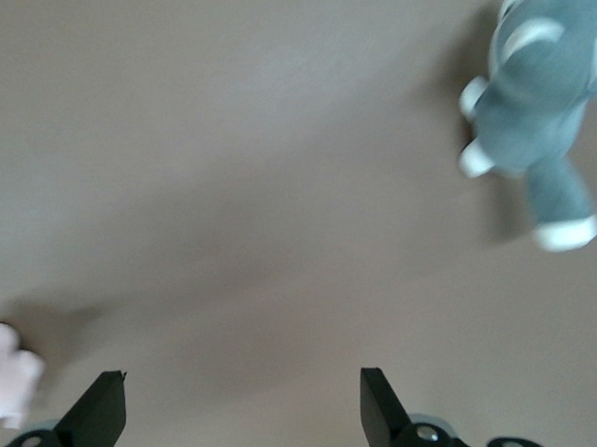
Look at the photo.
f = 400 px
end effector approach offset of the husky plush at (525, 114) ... 0.250 m
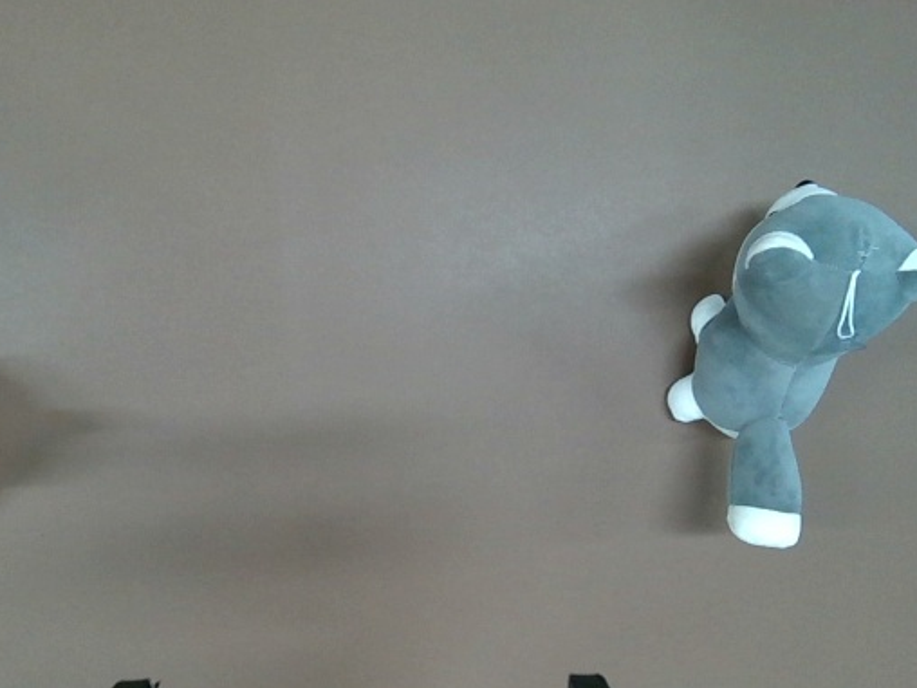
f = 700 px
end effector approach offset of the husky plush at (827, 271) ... 0.308 m
